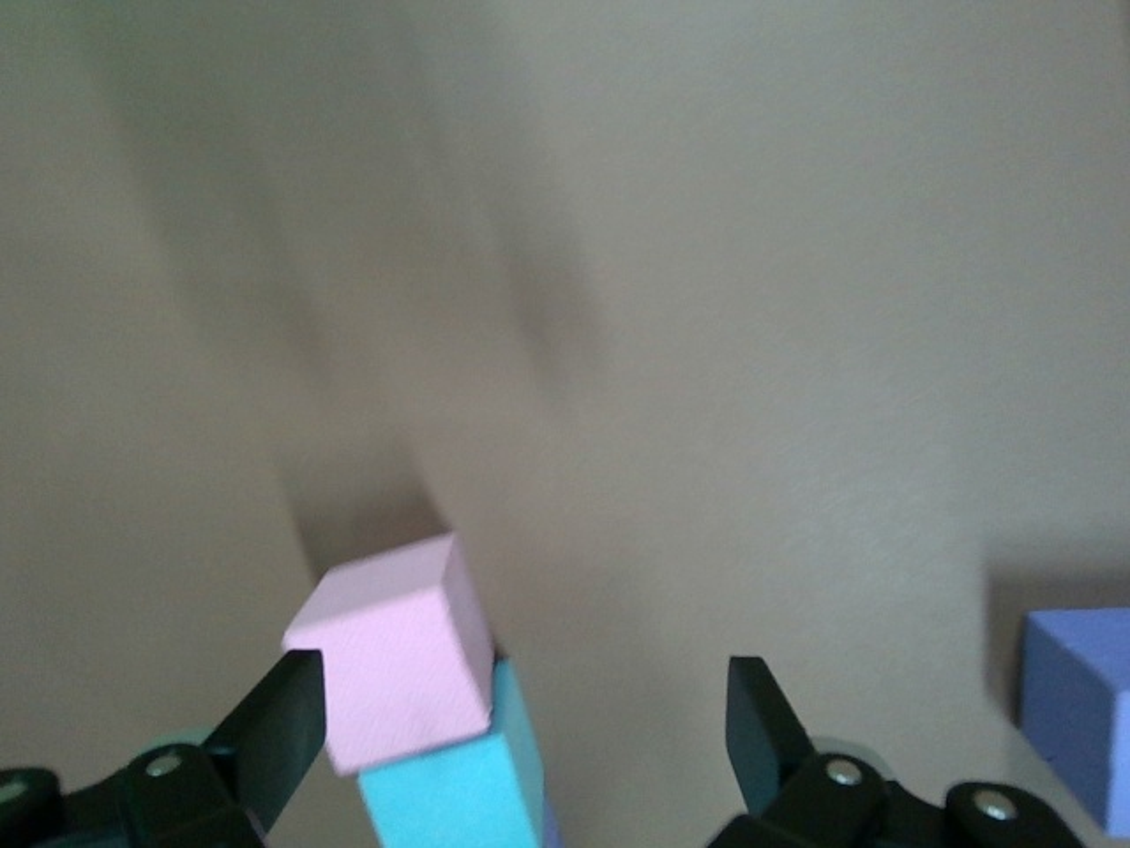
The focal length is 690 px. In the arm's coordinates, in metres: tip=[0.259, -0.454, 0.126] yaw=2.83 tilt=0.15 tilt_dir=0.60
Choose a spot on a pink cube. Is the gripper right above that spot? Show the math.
Pink cube: at (398, 658)
Where the gripper would land: (576, 509)
Error right in the image ≈ -0.059 m
Error up in the image ≈ -0.035 m
Image right, in the arm's axes = (cos(yaw), sin(yaw)) = (cos(2.83), sin(2.83)) = (-0.952, 0.307)
Image up, in the arm's axes = (-sin(yaw), cos(yaw)) = (-0.307, -0.952)
Move = error right × image right + error up × image up = -0.059 × (-0.952, 0.307) + (-0.035) × (-0.307, -0.952) = (0.067, 0.015) m
Goal = tip + move = (0.259, -0.454) + (0.067, 0.015) = (0.326, -0.439) m
Length of the move = √(0.067² + 0.015²) = 0.069 m
Lined up (within 0.02 m)? 0.069 ≥ 0.02, so no
